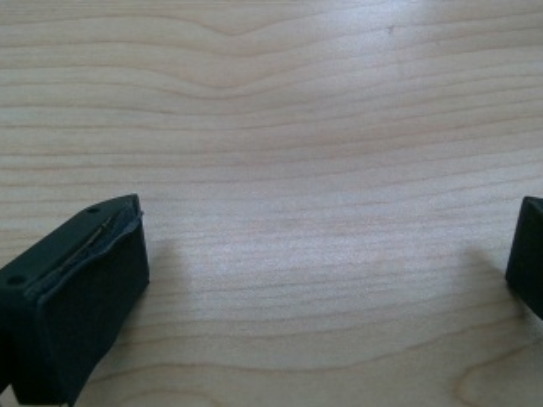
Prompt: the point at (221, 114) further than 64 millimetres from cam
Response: Yes.

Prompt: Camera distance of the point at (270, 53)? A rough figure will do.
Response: 13 centimetres.

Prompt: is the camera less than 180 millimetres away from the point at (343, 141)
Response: Yes.

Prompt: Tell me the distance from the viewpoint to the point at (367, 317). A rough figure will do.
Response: 9 centimetres.

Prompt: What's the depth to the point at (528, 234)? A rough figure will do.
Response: 8 centimetres.

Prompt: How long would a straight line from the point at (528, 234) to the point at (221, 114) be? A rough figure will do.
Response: 9 centimetres.

